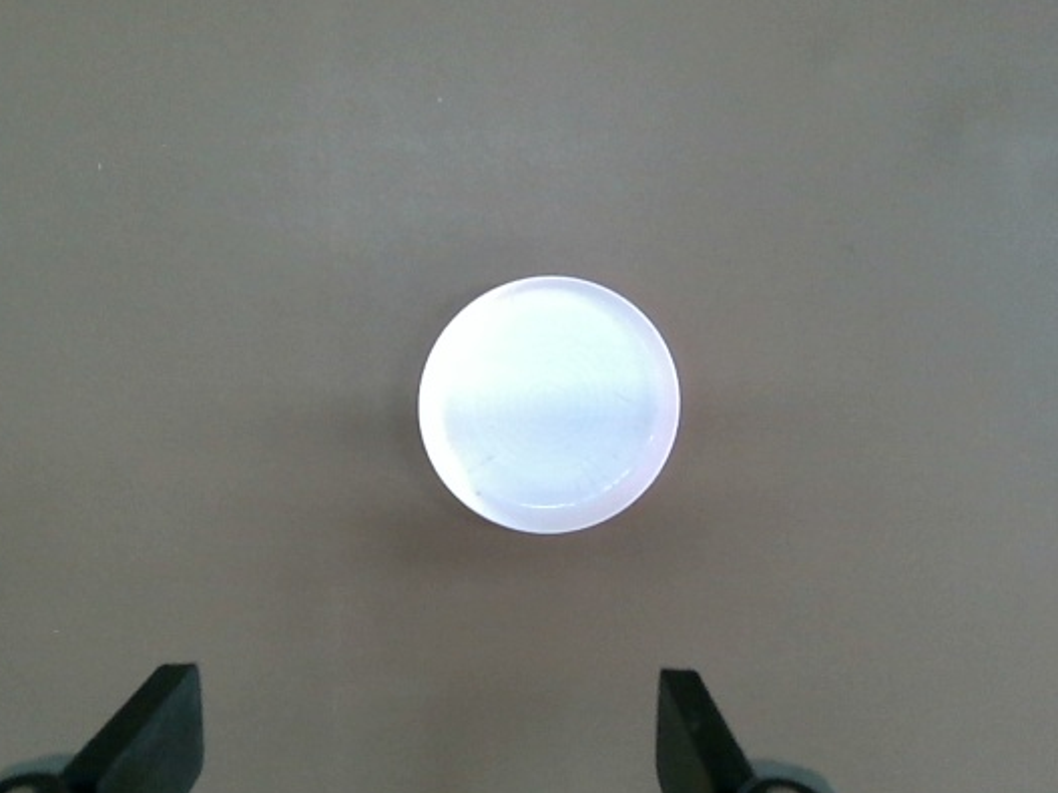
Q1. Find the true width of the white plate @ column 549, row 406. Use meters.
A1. Just about 0.184 m.

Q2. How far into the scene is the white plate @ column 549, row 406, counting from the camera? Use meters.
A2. The camera is 0.565 m from the white plate @ column 549, row 406.

